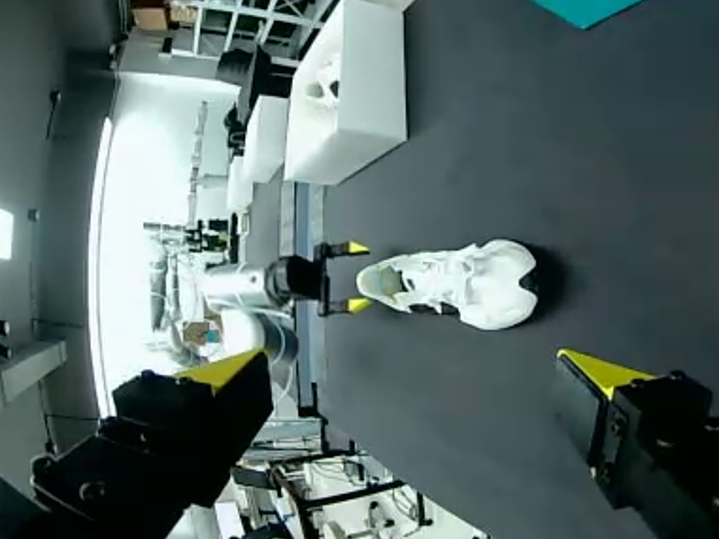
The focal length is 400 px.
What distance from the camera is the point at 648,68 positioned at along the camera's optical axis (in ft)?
0.889

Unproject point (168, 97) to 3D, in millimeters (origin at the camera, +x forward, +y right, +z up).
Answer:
(4333, -2532, 2089)

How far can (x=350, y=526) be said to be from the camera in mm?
3161

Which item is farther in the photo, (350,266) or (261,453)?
(261,453)

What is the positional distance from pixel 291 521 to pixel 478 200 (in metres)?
2.056

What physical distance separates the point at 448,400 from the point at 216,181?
3830 mm

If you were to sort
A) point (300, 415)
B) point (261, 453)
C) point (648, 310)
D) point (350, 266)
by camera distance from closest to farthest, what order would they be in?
point (648, 310)
point (350, 266)
point (261, 453)
point (300, 415)

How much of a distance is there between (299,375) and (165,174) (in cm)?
390.8

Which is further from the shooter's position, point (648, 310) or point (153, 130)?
point (153, 130)

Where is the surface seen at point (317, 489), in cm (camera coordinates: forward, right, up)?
(398.1, -53.6, -249.0)

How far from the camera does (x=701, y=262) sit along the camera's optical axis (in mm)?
247

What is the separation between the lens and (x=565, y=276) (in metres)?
0.394

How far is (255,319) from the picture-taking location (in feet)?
2.506

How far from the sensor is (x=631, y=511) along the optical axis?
0.948 feet

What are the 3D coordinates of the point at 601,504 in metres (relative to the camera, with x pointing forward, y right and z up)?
(0.326, 0.252, -0.278)

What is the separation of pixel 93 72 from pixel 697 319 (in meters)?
5.702

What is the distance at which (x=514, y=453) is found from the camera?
46.1cm

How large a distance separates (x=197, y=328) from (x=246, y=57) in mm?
3215

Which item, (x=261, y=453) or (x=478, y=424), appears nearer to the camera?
(x=478, y=424)

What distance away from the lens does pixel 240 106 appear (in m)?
3.935

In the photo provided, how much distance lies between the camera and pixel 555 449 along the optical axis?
0.397 meters

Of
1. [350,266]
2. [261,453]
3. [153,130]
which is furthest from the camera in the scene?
[153,130]

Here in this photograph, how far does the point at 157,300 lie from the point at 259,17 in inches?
153.32
